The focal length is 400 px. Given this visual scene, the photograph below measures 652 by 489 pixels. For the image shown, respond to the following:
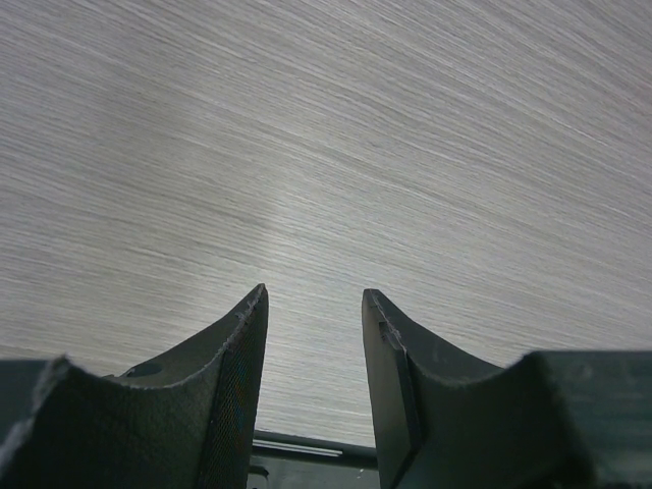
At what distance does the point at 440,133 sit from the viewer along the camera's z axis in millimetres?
323

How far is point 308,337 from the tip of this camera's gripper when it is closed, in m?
0.180

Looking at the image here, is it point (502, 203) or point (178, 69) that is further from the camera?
point (502, 203)

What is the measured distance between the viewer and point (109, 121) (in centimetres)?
25.7

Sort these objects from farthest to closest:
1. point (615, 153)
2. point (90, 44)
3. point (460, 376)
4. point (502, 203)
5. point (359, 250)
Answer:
point (615, 153), point (502, 203), point (359, 250), point (90, 44), point (460, 376)

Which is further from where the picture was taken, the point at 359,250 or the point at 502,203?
the point at 502,203

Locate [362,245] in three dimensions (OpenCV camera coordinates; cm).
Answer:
(2.8, -0.1, 32.0)

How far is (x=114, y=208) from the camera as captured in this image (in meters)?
0.266

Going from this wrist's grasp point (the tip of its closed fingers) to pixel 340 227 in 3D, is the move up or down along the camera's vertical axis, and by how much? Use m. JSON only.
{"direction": "up", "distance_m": 0.033}

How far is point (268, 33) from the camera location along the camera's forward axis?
10.84 inches

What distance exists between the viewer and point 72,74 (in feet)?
0.813

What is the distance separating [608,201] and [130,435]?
45.3cm

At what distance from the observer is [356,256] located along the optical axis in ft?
1.049

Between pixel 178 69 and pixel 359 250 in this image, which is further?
pixel 359 250

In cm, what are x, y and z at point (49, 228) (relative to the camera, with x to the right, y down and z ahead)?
(-18.1, -1.2, 25.8)

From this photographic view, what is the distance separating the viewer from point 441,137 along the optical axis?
324 mm

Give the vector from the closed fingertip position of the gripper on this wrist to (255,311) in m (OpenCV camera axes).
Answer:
(-0.018, 0.001, -0.031)

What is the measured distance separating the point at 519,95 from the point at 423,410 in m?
0.349

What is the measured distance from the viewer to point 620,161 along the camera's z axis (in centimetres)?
37.9

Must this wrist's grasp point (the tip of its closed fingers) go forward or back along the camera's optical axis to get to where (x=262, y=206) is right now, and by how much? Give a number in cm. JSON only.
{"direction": "forward", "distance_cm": 14.4}

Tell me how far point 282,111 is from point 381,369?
0.754ft

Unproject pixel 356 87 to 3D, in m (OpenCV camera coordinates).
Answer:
(0.022, -0.119, 0.298)

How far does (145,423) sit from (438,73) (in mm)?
329

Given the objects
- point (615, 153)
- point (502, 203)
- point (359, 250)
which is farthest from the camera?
point (615, 153)

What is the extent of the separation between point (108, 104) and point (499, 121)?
0.980ft

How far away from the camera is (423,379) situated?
0.214 ft

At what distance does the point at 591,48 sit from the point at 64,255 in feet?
1.492
